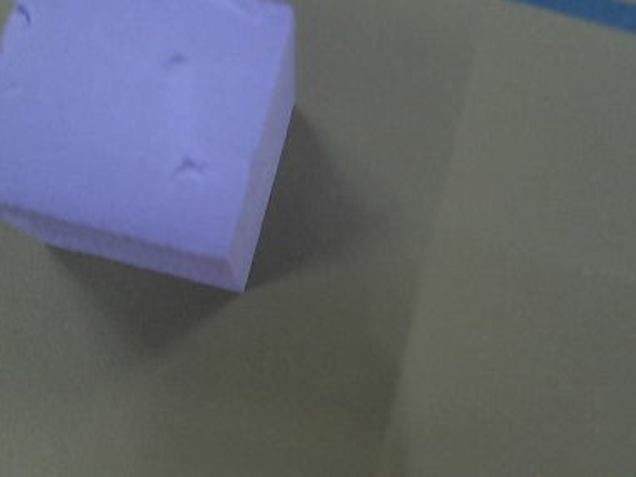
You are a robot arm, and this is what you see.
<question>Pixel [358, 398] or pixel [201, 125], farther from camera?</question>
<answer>pixel [358, 398]</answer>
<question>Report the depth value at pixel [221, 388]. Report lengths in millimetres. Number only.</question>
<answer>220</answer>
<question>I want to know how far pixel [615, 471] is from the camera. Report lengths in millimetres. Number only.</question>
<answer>218</answer>
